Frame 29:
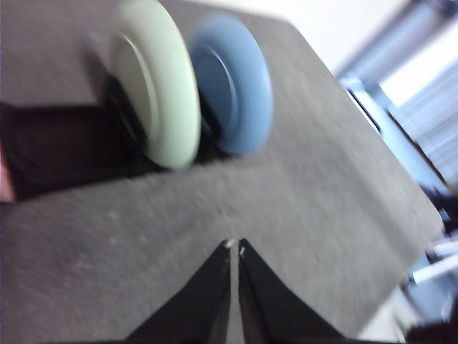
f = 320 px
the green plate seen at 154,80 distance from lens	306 millimetres
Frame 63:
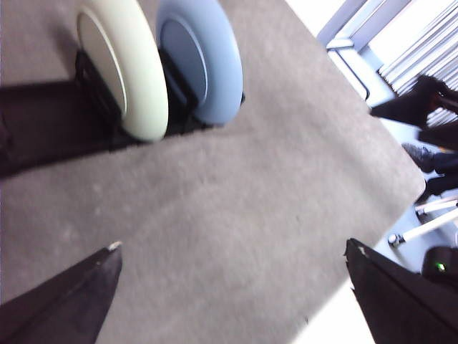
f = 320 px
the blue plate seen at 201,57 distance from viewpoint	390 millimetres
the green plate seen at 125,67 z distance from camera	316 millimetres
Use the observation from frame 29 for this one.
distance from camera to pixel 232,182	521 millimetres
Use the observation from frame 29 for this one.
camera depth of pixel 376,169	806 millimetres
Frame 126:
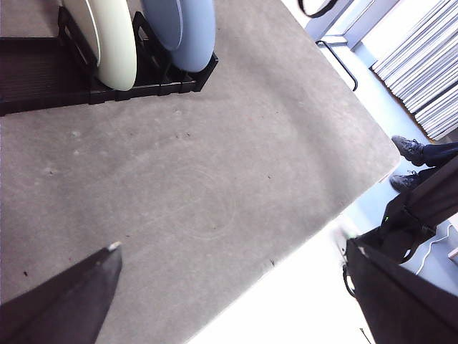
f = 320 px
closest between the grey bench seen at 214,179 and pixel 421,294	pixel 421,294
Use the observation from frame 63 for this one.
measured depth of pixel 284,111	697 millimetres
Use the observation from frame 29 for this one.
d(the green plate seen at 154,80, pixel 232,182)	249 millimetres
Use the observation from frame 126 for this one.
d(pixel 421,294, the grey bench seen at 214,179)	448 millimetres
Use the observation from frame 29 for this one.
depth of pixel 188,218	439 millimetres
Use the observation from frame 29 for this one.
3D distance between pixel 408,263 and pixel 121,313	570 millimetres
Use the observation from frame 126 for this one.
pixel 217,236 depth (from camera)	470 millimetres
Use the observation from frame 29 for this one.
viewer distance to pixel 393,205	753 millimetres
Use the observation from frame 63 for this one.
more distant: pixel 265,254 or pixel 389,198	pixel 389,198
